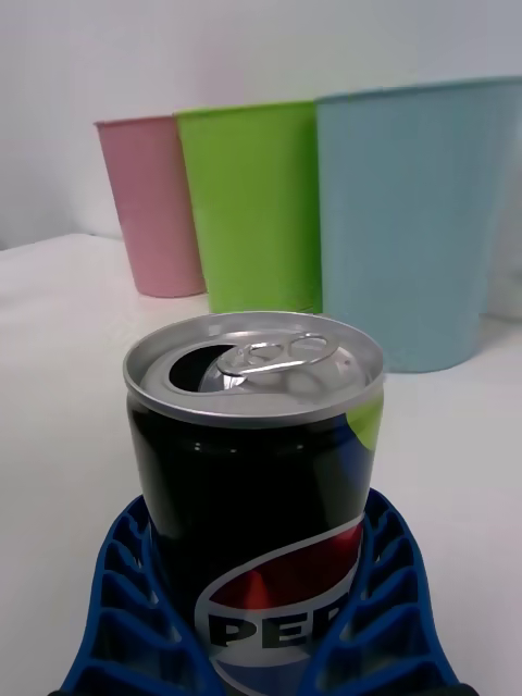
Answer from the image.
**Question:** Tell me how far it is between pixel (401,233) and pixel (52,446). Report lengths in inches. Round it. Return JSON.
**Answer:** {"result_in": 12}

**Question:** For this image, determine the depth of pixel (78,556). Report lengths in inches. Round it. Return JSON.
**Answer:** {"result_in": 9}

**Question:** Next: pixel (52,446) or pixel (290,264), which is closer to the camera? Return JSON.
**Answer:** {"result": "pixel (52,446)"}

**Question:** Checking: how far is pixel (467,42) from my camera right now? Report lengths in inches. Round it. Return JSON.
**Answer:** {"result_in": 15}

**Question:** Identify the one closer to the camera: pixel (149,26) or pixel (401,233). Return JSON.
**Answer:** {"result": "pixel (401,233)"}

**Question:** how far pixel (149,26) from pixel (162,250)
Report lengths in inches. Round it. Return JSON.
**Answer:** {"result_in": 14}

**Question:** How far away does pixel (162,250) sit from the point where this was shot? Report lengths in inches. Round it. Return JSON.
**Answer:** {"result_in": 22}

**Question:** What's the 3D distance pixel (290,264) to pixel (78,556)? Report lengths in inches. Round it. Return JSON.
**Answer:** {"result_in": 13}

